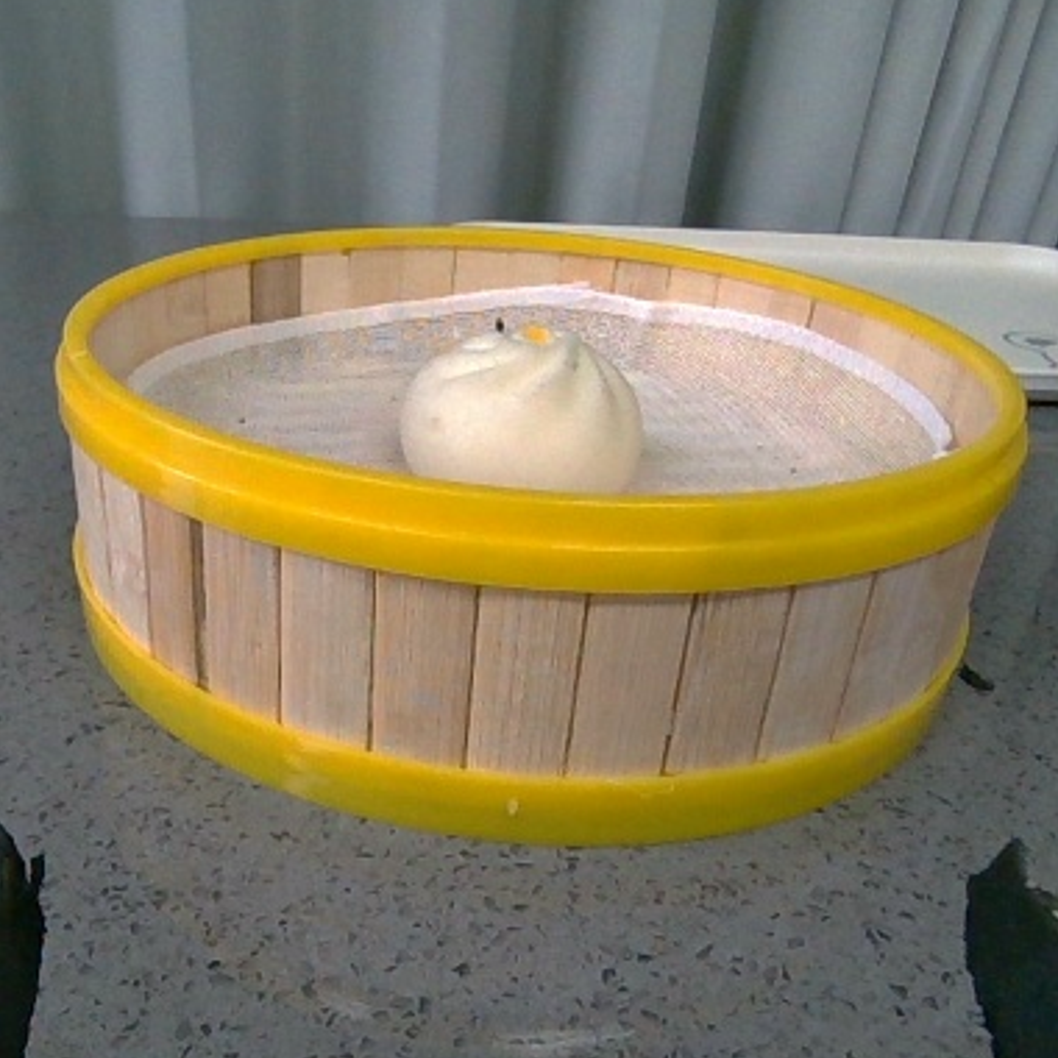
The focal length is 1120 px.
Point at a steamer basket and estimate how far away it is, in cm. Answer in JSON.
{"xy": [430, 655], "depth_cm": 18.5}
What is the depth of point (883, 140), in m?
0.699
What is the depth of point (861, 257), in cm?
68.5
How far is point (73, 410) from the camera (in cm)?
21.5
